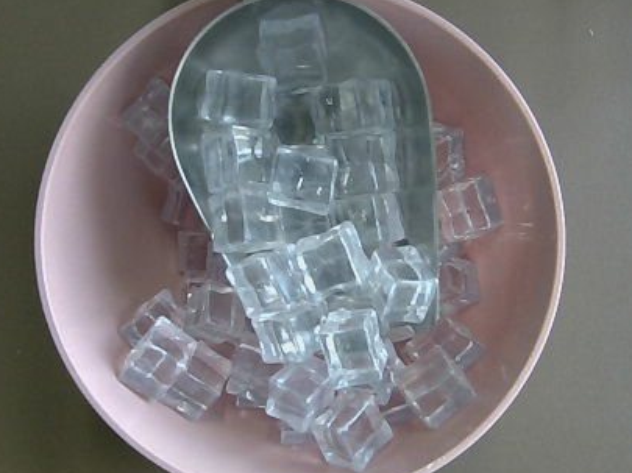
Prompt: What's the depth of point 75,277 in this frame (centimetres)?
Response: 28.5 cm

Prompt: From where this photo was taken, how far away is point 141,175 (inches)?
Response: 12.8 in

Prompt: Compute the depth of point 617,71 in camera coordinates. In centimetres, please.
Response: 38.0 cm

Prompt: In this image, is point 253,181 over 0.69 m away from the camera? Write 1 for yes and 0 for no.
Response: 0

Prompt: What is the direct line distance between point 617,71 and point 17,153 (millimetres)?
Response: 310 mm

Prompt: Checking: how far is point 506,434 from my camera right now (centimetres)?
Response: 36.6 cm

